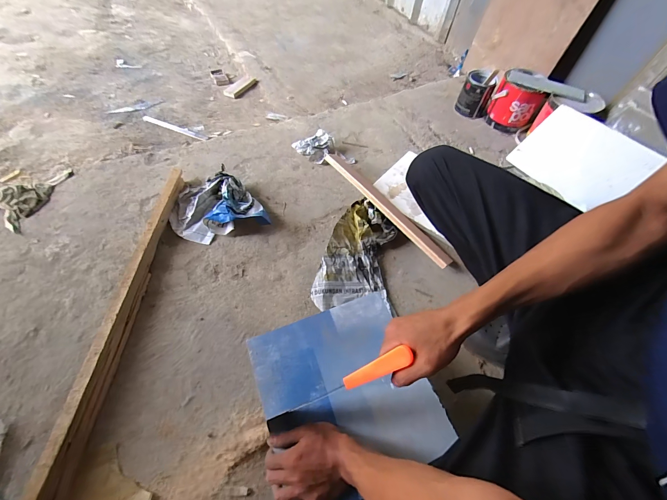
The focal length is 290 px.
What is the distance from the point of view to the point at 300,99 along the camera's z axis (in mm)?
1174

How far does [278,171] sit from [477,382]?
0.743m

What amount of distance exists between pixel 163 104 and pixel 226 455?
3.800 ft

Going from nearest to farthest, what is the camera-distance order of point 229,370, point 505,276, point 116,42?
point 505,276, point 229,370, point 116,42

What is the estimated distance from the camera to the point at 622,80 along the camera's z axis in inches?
42.99

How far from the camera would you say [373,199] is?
802mm

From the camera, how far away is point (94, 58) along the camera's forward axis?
124.2cm

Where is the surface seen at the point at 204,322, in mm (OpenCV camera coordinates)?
(-279, 157, 636)

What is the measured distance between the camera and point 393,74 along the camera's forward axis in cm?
138.6

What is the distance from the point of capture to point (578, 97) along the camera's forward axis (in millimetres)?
974

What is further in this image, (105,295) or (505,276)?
(105,295)

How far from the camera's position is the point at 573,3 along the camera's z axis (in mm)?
983

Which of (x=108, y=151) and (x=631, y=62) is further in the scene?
(x=631, y=62)

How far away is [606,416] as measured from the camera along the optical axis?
312 mm

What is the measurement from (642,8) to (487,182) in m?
1.098

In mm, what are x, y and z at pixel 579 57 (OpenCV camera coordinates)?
(904, -705, 1079)

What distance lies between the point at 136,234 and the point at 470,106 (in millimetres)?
1219

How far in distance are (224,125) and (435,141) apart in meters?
0.771

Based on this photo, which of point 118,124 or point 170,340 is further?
point 118,124

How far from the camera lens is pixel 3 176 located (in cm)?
85.3

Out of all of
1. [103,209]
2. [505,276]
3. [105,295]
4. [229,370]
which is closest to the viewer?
[505,276]

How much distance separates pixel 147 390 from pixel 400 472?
0.495 metres

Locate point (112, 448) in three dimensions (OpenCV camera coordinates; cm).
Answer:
(-37.9, 34.1, 50.5)
